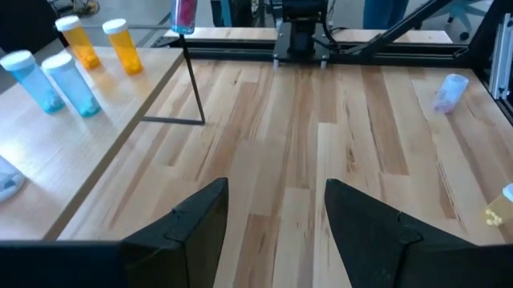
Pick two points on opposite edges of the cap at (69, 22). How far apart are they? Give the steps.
True span ≈ 2.8 cm
Opposite edges: (56, 27), (79, 19)
Span in pixels = √((79 - 56)² + (27 - 19)²) = 24 px
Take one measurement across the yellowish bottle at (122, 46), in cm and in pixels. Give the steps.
True span ≈ 2.4 cm
Opposite edges: (114, 50), (133, 43)
Span in pixels = √((133 - 114)² + (50 - 43)²) = 20 px
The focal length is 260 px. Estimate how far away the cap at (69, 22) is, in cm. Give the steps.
Distance = focal length · true span / span in pixels = 260 · 2.8 / 24 = 30.3 cm
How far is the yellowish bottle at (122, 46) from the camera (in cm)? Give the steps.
Distance = focal length · true span / span in pixels = 260 · 2.4 / 20 = 31.2 cm
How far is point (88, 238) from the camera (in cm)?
34.0
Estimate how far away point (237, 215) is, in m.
0.350
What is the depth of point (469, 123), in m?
0.438
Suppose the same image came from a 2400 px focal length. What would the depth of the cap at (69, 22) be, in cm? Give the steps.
Distance = focal length · true span / span in pixels = 2400 · 2.8 / 24 = 280.0 cm
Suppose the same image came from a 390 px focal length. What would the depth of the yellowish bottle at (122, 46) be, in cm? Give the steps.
Distance = focal length · true span / span in pixels = 390 · 2.4 / 20 = 46.8 cm
